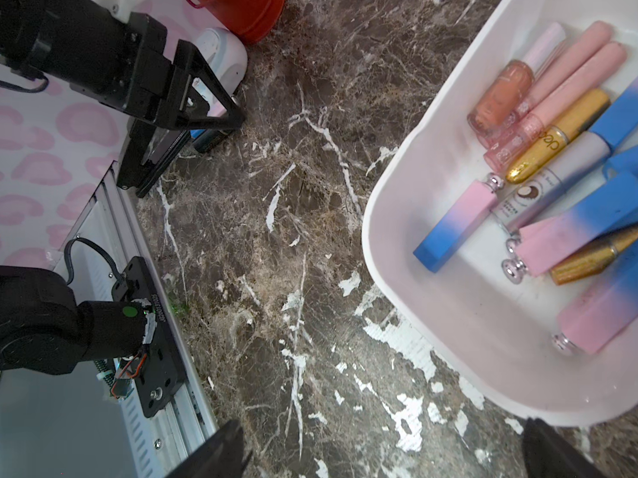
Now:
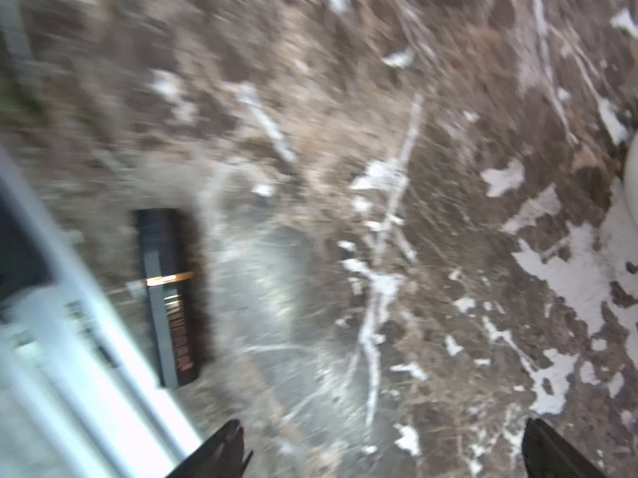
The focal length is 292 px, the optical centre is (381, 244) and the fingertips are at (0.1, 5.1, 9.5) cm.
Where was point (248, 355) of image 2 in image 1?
[246, 412]
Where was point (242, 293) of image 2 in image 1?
[243, 376]
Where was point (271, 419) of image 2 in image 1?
[256, 453]
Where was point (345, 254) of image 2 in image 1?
[281, 346]
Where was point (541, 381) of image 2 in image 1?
[400, 422]
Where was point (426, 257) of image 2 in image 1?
[317, 340]
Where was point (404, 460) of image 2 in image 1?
out of view
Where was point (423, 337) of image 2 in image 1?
[322, 392]
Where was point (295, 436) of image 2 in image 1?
[266, 466]
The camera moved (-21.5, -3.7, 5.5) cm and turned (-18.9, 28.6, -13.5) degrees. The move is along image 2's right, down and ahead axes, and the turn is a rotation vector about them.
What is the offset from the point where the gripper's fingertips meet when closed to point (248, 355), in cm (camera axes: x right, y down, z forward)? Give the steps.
Same point in image 1: (246, 412)
Lens distortion: small
With the camera's turn undone = (246, 412) rotated by (18.9, -28.6, 13.5) degrees = (-12, 284)
Disparity in x = -12 - 248 = -260 px
Pixels from centre = -12 - 381 = -393 px
Depth = (focal length * move right - pixels from centre * move ahead) / disparity = (292 * (-21.5) - (-393) * 5.5) / (-260) = (-6278 - (-2161.5)) / (-260) = -4116.5 / (-260) = 15.8 cm
Right of the camera ~ -7.2 cm
Down from the camera ~ 5.6 cm
From the fingertips = (right, down, depth) - fingertips = (-7.2, 5.6, 15.8) - (0.1, 5.1, 9.5) = (-7.3, 0.5, 6.3) cm
Between the fingers? no
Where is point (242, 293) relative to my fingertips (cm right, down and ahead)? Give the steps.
Same point in image 1: (243, 376)
Lens distortion: small
With the camera's turn undone = (243, 376) rotated by (18.9, -28.6, 13.5) degrees = (-20, 238)
Disparity in x = -20 - 242 = -262 px
Pixels from centre = -20 - 381 = -401 px
Depth = (focal length * move right - pixels from centre * move ahead) / disparity = (292 * (-21.5) - (-401) * 5.5) / (-262) = (-6278 - (-2205.5)) / (-262) = -4072.5 / (-262) = 15.5 cm
Right of the camera ~ -7.4 cm
Down from the camera ~ 2.4 cm
From the fingertips = (right, down, depth) - fingertips = (-7.4, 2.4, 15.5) - (0.1, 5.1, 9.5) = (-7.5, -2.7, 6.0) cm
Between the fingers? no
